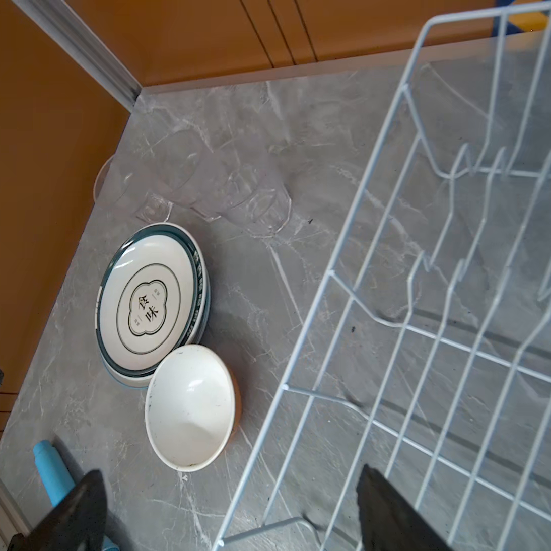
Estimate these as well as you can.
[request] Left or right: where is the rack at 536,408 relative to the jaws?
(A) right (B) left
[reply] (A)
[request] how far forward must the claw go to be level with the bowl at 194,393
(A) 511 mm (B) 248 mm
[reply] (B)
[request] How far ahead of the fingertips is the rack, measured along the gripper's pointing direction?
(A) 127 mm (B) 65 mm
[reply] (A)
[request] how much do we shift the wrist sideways to center the fingers on the bowl at 194,393
(A) 41 mm left (B) 41 mm right
[reply] (A)
